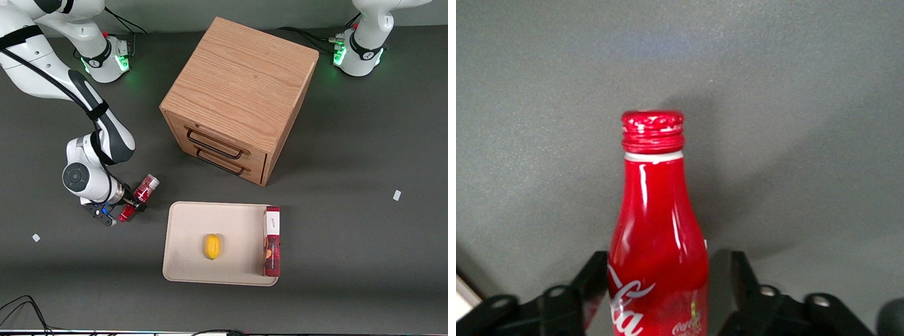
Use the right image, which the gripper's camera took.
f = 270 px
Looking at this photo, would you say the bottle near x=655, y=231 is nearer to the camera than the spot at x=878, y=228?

Yes.

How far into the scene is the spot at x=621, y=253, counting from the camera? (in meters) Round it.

Somewhere near 0.12 m.

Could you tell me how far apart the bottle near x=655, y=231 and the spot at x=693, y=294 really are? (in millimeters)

~34 mm

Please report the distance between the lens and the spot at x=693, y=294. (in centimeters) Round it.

12 cm or so.

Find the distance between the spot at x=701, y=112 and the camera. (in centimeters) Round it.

Maybe 14 cm.

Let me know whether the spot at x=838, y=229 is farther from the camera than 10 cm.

Yes.

